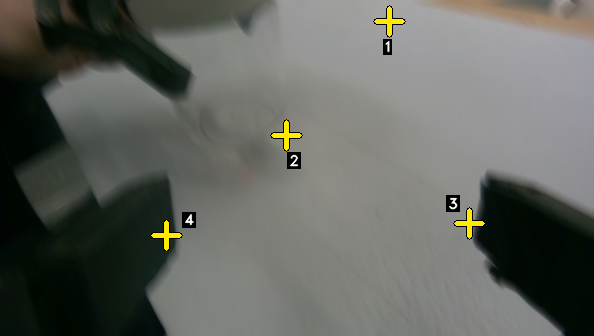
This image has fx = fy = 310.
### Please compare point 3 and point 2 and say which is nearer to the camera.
Point 3.

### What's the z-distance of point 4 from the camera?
7.9 centimeters.

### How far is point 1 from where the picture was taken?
43.2 centimeters.

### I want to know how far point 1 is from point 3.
33.2 centimeters.

